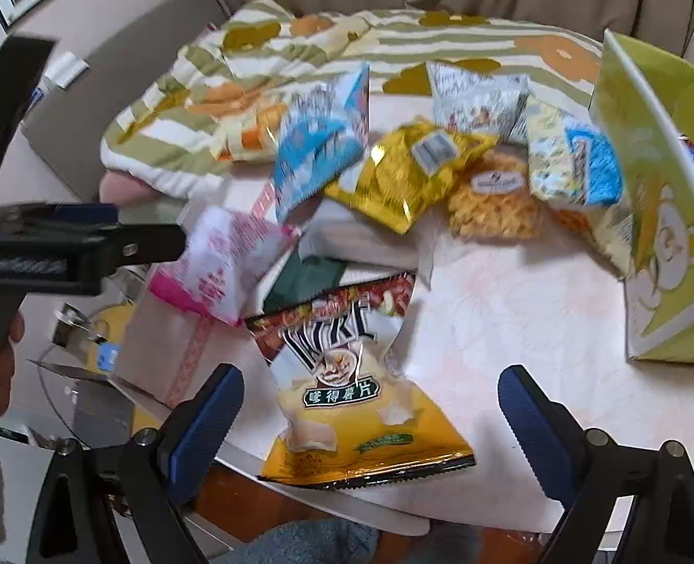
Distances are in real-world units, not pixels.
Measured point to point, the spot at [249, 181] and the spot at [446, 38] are 34.7 in apart.
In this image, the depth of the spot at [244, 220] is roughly 9.6 in.
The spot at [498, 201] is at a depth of 8.6 in.
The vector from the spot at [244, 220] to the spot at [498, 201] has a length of 7.8 in.
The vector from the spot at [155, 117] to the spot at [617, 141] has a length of 38.5 in.
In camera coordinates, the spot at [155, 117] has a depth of 27.0 in.
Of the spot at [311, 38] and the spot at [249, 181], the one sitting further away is the spot at [311, 38].
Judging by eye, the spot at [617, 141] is 7.6 in from the camera.
